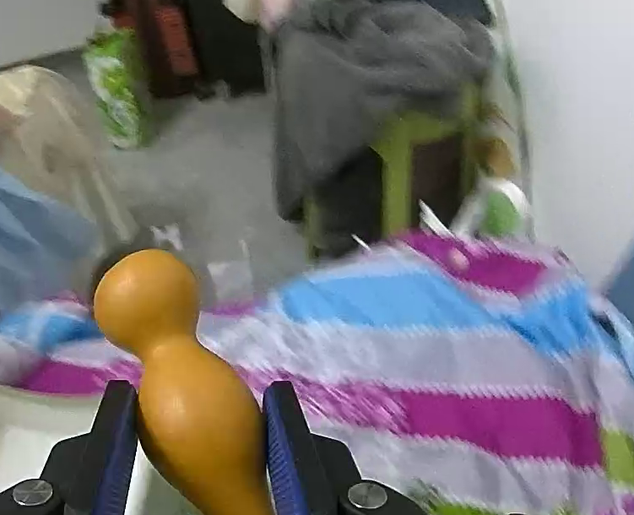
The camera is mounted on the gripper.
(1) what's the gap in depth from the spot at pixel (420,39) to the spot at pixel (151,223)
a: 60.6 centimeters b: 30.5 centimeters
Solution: a
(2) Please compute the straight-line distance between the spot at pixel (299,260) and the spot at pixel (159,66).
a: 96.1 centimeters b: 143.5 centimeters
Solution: a
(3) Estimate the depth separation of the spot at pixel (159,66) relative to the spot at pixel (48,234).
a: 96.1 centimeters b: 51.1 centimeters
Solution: a
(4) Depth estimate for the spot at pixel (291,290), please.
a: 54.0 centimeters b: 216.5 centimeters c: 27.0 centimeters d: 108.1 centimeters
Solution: a
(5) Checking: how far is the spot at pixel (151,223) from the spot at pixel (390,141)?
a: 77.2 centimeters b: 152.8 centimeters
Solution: a
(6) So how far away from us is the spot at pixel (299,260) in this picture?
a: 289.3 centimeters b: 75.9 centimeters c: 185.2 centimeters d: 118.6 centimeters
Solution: d
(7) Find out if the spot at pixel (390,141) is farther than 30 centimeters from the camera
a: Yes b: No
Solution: a
